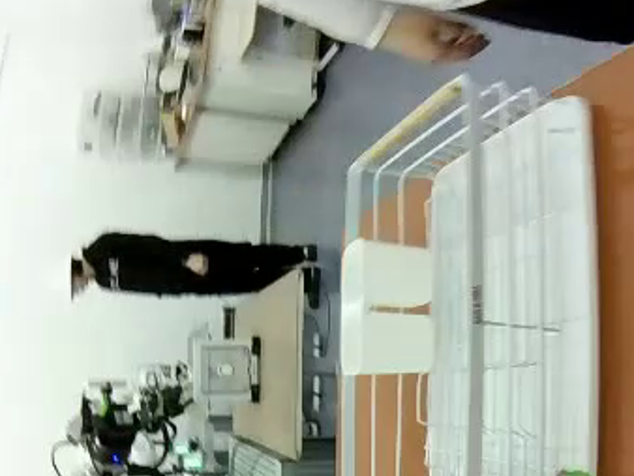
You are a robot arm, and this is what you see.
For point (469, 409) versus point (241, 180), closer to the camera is point (469, 409).
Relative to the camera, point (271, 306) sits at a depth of 8.0 feet.
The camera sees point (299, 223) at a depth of 15.6 feet.
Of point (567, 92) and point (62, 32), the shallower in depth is point (567, 92).
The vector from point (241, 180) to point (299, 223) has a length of 2.7 feet.
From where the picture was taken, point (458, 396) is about 2.5 feet away.
